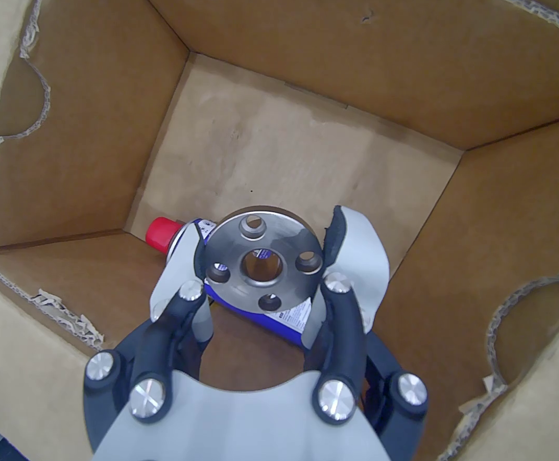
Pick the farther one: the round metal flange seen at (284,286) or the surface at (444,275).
surface at (444,275)
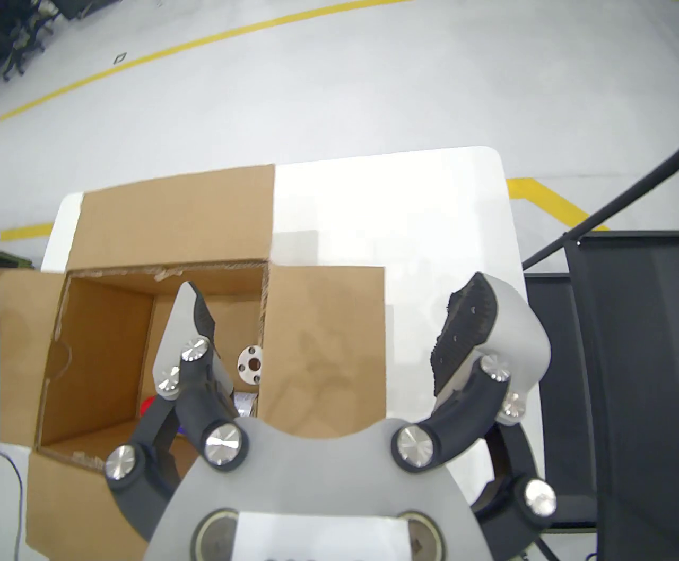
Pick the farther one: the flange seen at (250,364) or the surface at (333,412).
flange seen at (250,364)
